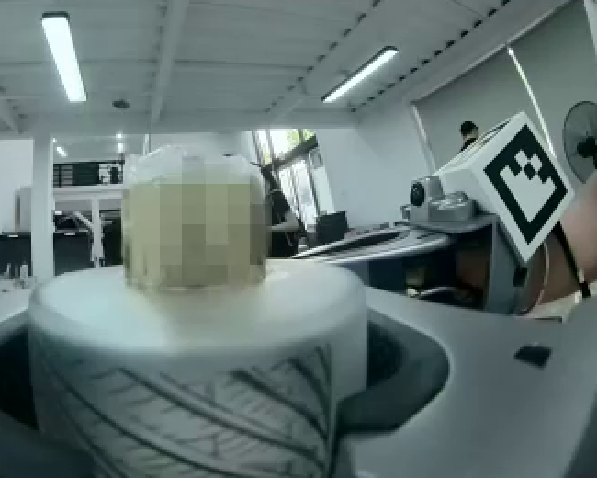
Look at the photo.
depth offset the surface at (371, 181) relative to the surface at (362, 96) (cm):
93
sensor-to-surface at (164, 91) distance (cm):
263
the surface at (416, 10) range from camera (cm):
255
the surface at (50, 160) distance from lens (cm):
267
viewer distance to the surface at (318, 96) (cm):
427
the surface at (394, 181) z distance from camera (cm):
560
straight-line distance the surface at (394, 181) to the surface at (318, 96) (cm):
231
